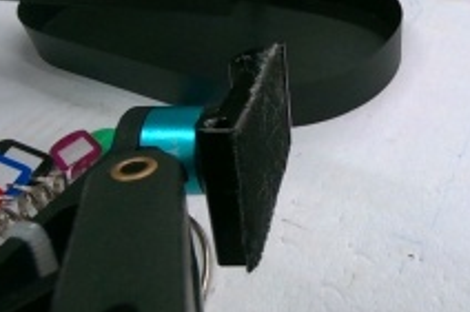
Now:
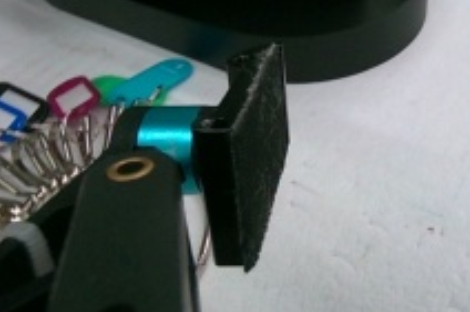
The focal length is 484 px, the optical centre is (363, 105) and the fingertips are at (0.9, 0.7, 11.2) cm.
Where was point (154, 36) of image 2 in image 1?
[148, 89]
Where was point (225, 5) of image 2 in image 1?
[213, 57]
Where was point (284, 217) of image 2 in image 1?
[277, 253]
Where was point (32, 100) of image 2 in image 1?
[35, 155]
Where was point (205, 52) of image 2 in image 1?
[197, 102]
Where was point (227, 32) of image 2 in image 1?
[216, 81]
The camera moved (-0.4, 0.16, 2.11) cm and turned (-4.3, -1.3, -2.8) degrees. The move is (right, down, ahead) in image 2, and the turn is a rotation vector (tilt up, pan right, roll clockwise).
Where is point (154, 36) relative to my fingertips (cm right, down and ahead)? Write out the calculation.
Same point in image 1: (148, 89)
Lens distortion: small
With the camera's turn undone = (148, 89) rotated by (4.3, 1.3, 2.8) degrees = (162, 43)
Disparity in x = 162 - 154 = 8 px, too small to triangulate
Depth ≈ 27.4 cm
Right of the camera = (x - centre x) · depth / focal length = (154 - 363) · 27.4 / 484 = -11.8 cm
Down from the camera = (y - centre y) · depth / focal length = (36 - 105) · 27.4 / 484 = -3.9 cm
From the fingertips = (right, down, depth) - fingertips = (-11.8, -3.9, 27.4) - (0.9, 0.7, 11.2) = (-12.7, -4.6, 16.2) cm
Between the fingers? no
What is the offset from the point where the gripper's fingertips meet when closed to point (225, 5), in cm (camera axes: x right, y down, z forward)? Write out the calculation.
Same point in image 1: (213, 57)
Lens distortion: small
With the camera's turn undone = (213, 57) rotated by (4.3, 1.3, 2.8) degrees = (227, 13)
Disparity in y = 13 - 5 = 8 px, too small to triangulate
Depth ≈ 31.3 cm
Right of the camera = (x - centre x) · depth / focal length = (225 - 363) · 31.3 / 484 = -8.9 cm
Down from the camera = (y - centre y) · depth / focal length = (5 - 105) · 31.3 / 484 = -6.5 cm
From the fingertips = (right, down, depth) - fingertips = (-8.9, -6.5, 31.3) - (0.9, 0.7, 11.2) = (-9.8, -7.2, 20.1) cm
Between the fingers? no
